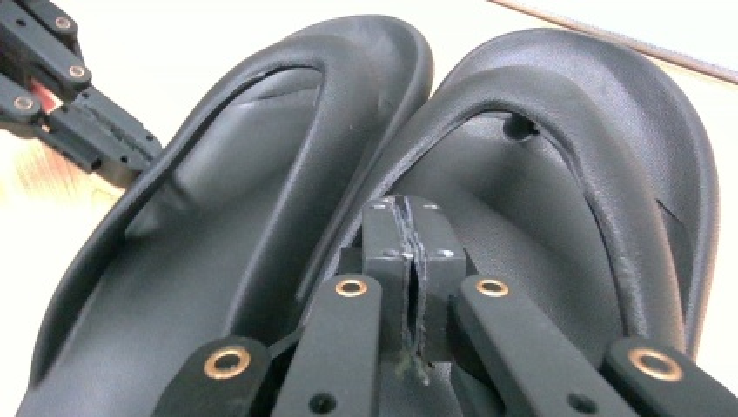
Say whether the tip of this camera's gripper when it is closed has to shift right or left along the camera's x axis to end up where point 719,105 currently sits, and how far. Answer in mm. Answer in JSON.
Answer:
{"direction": "right", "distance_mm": 142}

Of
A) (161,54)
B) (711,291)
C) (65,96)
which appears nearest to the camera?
(711,291)

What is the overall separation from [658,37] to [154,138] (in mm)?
238

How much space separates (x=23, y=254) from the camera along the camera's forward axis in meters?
0.210

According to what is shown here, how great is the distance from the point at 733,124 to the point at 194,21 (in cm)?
33.1

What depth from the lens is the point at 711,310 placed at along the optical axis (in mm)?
127

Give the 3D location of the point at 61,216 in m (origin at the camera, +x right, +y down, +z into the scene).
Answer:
(-0.177, 0.005, 0.217)

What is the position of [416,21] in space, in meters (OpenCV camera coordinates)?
(0.030, -0.114, 0.230)

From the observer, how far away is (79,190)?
8.84 inches

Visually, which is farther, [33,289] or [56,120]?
[33,289]

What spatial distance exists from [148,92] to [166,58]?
3.4 cm

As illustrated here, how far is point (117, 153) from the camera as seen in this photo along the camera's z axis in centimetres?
15.4

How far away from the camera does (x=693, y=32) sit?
0.175m

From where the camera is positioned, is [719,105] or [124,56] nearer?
[719,105]

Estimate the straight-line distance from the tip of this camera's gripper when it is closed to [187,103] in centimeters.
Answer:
19.4

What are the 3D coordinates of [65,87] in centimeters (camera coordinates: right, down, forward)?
(-12.4, -4.9, 15.4)

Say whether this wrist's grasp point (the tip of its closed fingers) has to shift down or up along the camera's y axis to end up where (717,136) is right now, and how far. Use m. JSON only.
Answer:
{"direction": "up", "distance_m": 0.036}

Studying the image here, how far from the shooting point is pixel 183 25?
0.288m

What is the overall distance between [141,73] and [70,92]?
13.1 centimetres

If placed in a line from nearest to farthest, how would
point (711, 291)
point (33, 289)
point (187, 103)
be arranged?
point (711, 291) < point (33, 289) < point (187, 103)

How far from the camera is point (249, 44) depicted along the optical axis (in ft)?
0.842

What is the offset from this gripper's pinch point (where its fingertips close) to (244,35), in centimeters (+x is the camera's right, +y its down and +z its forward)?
(-9.5, -12.7, 15.1)

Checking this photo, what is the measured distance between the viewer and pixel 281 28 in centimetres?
25.8

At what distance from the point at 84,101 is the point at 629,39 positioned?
0.247m

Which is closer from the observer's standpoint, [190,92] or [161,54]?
[190,92]

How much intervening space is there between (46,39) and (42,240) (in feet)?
0.388

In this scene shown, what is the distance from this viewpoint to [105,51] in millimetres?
295
